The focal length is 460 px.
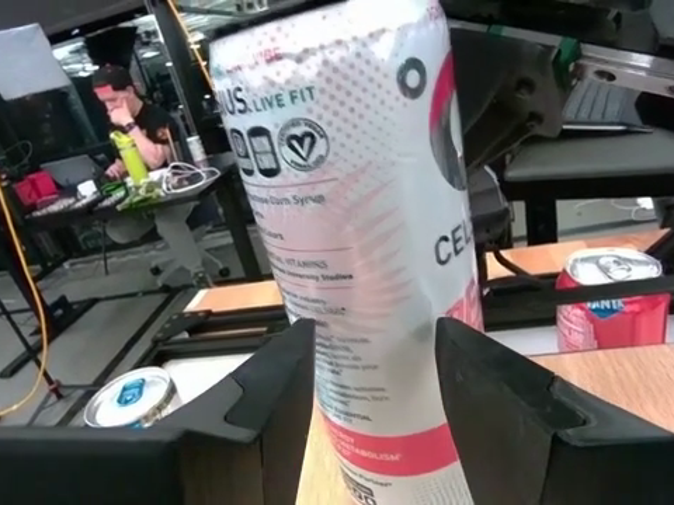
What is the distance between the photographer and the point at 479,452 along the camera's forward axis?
8.1 cm

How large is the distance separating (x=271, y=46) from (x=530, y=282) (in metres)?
0.454

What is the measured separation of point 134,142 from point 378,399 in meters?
2.290

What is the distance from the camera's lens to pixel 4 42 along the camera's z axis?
2759mm

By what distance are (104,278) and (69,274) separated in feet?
1.551

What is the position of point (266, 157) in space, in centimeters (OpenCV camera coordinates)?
(-1.6, -2.1, 10.1)

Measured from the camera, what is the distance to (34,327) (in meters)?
2.778

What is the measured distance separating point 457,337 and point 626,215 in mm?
2644

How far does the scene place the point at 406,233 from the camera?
104 mm

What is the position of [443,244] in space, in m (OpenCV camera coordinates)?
(0.025, -0.002, 0.107)

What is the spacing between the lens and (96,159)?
7.706 feet

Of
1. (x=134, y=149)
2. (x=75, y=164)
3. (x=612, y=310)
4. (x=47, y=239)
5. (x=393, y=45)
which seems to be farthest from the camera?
(x=47, y=239)

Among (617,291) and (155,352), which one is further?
(155,352)

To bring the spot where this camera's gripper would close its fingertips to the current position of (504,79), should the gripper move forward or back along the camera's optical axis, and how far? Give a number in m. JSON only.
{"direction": "forward", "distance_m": 0.033}

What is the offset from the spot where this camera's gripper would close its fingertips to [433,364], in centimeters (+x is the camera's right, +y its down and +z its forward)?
(1.6, 0.8, 0.6)

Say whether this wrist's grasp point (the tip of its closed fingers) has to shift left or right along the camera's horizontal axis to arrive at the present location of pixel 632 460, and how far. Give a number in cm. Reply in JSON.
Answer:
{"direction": "right", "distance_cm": 2.1}

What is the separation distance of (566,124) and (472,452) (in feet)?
2.571

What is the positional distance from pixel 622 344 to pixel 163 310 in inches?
106.13

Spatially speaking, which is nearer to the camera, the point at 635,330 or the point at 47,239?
the point at 635,330

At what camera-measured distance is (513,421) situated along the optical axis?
0.226 ft

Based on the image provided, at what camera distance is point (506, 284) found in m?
0.486

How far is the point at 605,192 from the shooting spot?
25.08 inches

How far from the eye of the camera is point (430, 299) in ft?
0.355

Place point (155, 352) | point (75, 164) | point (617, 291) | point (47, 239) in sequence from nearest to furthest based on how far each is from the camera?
1. point (617, 291)
2. point (155, 352)
3. point (75, 164)
4. point (47, 239)

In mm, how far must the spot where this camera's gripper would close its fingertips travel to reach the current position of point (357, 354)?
8

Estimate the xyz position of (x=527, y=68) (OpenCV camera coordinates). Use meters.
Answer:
(0.058, -0.057, 0.140)

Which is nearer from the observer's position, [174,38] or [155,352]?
[155,352]
